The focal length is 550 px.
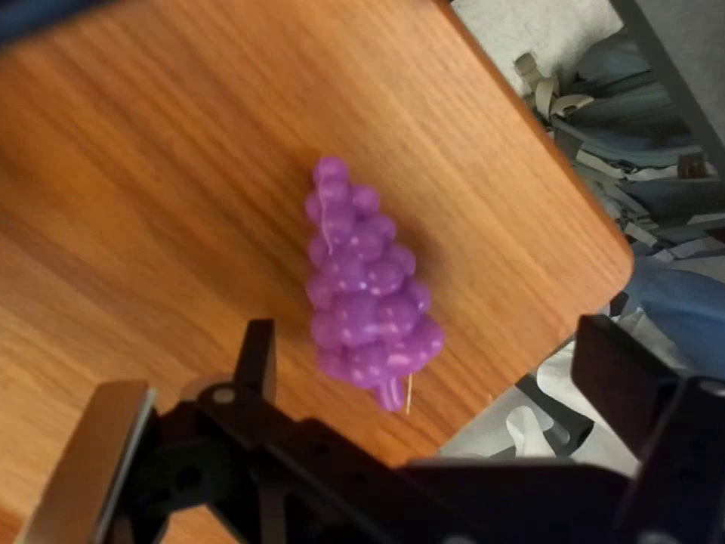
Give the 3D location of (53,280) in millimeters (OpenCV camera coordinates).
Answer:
(-104, 3, 182)

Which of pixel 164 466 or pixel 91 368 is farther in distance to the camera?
pixel 91 368

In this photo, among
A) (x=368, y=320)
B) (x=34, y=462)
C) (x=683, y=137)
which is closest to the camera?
(x=368, y=320)

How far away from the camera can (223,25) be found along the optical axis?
0.555 ft

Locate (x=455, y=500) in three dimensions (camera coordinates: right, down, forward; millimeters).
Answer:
(14, 36, 87)

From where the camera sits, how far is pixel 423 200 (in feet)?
0.645

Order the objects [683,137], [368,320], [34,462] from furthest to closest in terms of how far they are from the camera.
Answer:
[683,137]
[34,462]
[368,320]

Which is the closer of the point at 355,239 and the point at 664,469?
the point at 664,469

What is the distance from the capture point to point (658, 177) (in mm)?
830

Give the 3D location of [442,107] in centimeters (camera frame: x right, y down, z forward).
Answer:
(2.7, -5.5, 18.7)

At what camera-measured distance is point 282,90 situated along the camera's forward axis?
0.578 feet

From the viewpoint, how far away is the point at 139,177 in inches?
6.88

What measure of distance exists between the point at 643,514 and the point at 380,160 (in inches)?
5.40

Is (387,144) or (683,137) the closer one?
(387,144)

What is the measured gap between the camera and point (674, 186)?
822 mm

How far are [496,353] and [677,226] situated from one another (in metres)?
0.815

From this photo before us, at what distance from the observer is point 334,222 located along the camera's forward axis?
17.0cm

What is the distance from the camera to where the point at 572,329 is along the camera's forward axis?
0.225 meters

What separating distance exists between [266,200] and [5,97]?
0.272 feet

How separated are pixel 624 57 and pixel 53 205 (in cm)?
83.4

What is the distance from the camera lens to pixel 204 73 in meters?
0.170

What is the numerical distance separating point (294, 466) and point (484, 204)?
5.46 inches

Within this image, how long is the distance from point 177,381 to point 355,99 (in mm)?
120
